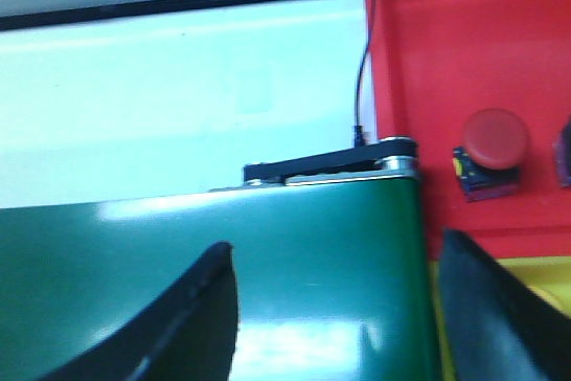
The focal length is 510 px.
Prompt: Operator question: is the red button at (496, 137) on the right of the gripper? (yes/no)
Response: Yes.

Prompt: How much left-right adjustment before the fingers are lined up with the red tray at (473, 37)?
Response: Right 10.8 cm.

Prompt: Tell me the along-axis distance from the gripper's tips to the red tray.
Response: Approximately 31.9 cm.

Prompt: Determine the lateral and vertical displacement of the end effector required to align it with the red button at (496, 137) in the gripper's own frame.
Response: Right 9.1 cm; down 3.5 cm.

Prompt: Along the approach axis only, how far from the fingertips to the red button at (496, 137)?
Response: Approximately 18.2 cm.

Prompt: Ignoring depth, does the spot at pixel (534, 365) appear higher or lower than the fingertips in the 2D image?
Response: Lower.

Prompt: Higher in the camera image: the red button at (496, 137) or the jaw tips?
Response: The red button at (496, 137).

